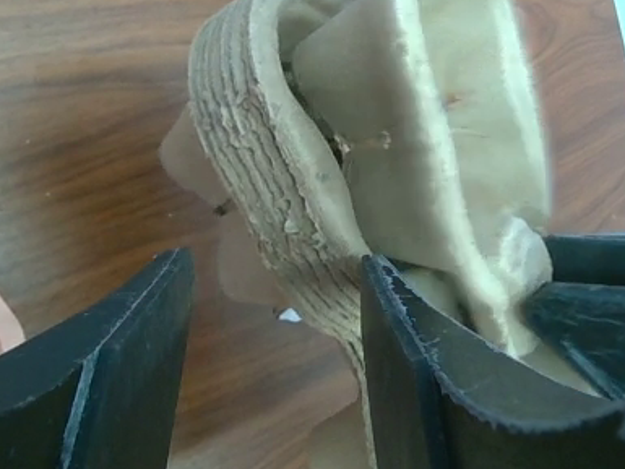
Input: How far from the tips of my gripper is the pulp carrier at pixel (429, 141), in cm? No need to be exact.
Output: 5
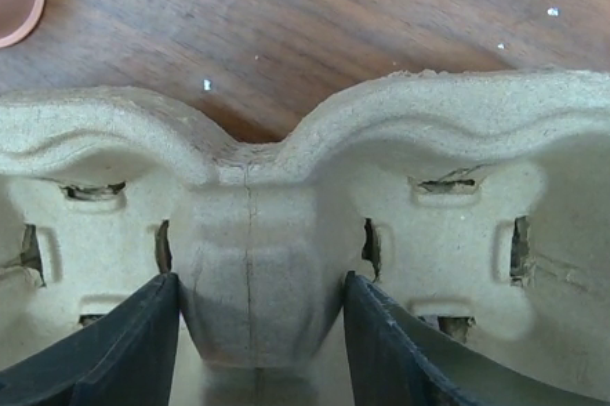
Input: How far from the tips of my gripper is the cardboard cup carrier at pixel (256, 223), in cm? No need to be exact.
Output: 3
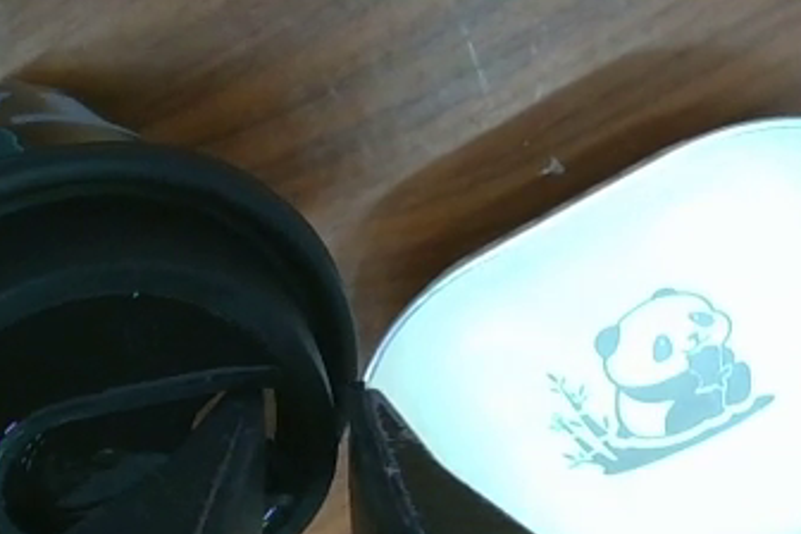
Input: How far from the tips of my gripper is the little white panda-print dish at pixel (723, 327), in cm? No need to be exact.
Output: 15
